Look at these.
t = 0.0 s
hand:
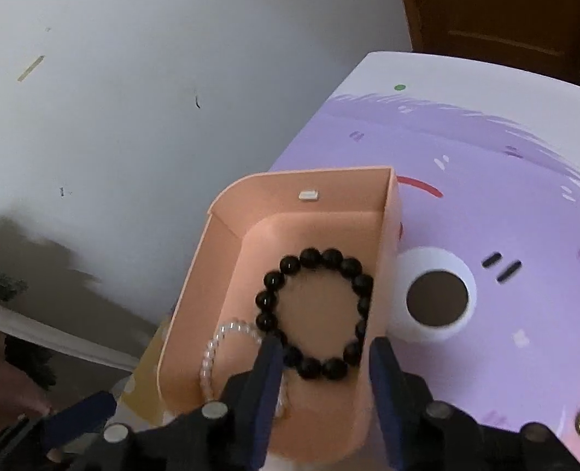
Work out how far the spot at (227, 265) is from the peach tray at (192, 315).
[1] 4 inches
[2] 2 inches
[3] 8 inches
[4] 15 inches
[2]
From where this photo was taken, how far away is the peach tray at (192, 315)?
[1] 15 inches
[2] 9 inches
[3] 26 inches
[2]
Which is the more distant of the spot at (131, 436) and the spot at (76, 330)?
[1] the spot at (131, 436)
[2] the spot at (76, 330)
[2]
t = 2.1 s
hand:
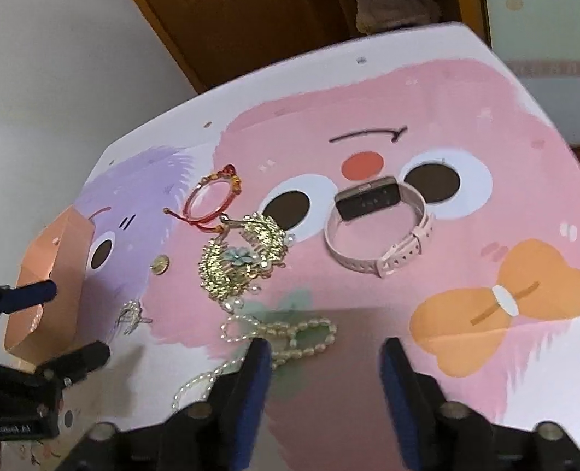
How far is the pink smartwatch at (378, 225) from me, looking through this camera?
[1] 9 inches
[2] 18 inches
[1]
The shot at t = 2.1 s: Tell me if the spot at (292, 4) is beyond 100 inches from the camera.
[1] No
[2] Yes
[1]
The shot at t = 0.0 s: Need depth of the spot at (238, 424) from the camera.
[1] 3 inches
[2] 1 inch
[1]
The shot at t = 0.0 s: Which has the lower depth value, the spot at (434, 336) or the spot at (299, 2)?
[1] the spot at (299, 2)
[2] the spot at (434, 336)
[2]
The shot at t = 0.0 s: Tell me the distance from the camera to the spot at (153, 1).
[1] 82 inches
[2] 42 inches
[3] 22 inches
[3]
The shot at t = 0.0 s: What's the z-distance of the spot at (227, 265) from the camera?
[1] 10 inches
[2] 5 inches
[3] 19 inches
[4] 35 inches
[1]
